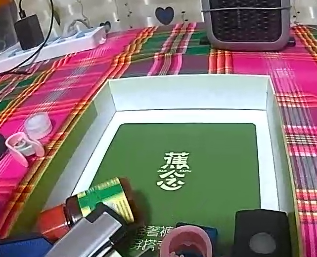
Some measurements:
(1) Of point (236, 136) and point (308, 95), which lies nearer to the camera?
Solution: Of point (236, 136) and point (308, 95), the shallower in depth is point (236, 136).
(2) How much extra distance from the camera does point (46, 60) have compared with point (250, 11) in metres? Round it.
Solution: The depth gap between point (250, 11) and the farther point (46, 60) is 0.18 meters.
(3) What's the distance to point (168, 97) from the camera position in metres? Round it.
Solution: Measured from the camera, point (168, 97) is 0.28 meters away.
(4) So how far is point (168, 97) from point (46, 60) in metres? Round it.
Solution: In the real scene, point (168, 97) and point (46, 60) are separated by 0.37 meters, point to point.
(5) what depth is point (31, 119) at
(Unit: metres) Round it.
Solution: Point (31, 119) sits 0.30 meters from the camera.
(6) If you measured straight from point (308, 95) to point (250, 11) with a ruler, what would you get in metres? Round it.
Solution: A straight line from point (308, 95) to point (250, 11) would be 0.15 meters long.
(7) Estimate depth: point (209, 103). (Unit: metres) Round it.
Solution: The distance from the camera to point (209, 103) is 0.27 meters.
